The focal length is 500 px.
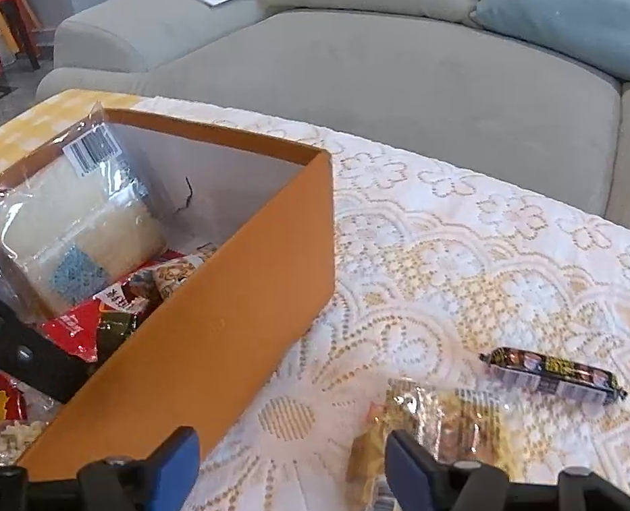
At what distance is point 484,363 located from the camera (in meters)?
0.316

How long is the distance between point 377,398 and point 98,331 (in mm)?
171

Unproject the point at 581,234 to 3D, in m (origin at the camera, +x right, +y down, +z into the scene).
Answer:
(0.240, -0.025, 0.413)

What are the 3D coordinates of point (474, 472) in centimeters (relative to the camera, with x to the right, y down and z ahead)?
(3.1, 4.1, 8.7)

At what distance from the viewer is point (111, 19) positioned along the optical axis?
86.1 centimetres

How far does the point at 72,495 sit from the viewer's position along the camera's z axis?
7.6cm

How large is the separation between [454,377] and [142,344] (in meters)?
0.201

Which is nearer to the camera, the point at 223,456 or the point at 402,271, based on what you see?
the point at 223,456

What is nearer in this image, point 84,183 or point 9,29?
point 84,183

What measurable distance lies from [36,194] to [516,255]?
14.57 inches

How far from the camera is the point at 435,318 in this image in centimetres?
34.7

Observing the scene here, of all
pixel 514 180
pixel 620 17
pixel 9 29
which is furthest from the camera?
pixel 9 29

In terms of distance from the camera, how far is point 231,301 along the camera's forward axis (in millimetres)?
245

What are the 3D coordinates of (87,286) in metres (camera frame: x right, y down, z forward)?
(-0.164, 0.019, 0.340)

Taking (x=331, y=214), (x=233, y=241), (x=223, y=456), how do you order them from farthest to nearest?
(x=331, y=214)
(x=223, y=456)
(x=233, y=241)

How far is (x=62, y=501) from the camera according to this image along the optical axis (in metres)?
0.075

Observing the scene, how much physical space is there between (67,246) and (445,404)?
272 mm

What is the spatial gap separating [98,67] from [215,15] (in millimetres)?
252

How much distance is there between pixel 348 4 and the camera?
2.979 feet

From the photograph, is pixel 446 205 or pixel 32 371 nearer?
pixel 32 371

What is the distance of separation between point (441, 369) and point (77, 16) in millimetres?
994

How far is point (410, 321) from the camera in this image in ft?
1.137

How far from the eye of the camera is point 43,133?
24.88 inches
